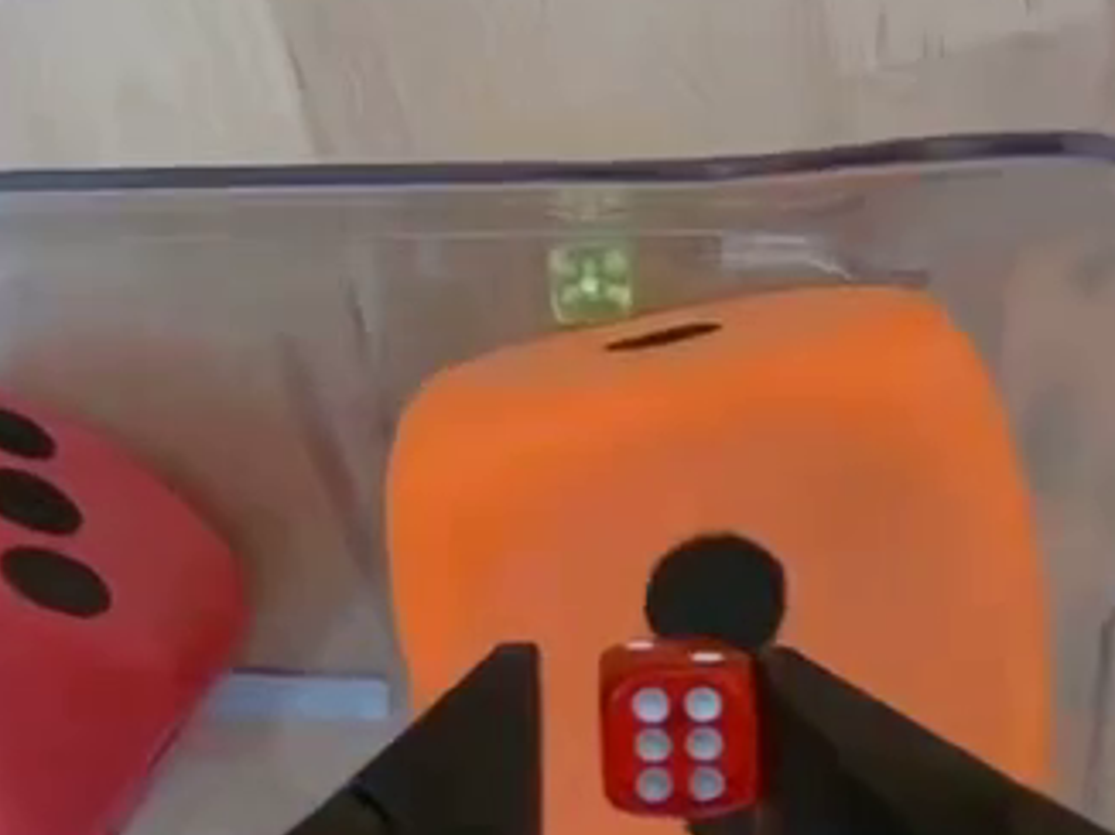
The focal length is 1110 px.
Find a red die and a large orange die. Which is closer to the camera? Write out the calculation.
Red die: at (682, 754), depth ≈ 9.6 cm
Large orange die: at (719, 470), depth ≈ 13.6 cm
Depths: 9.6 < 13.6
Closer: red die
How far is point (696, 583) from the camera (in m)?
0.14
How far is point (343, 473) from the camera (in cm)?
21.9
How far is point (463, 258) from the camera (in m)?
0.21
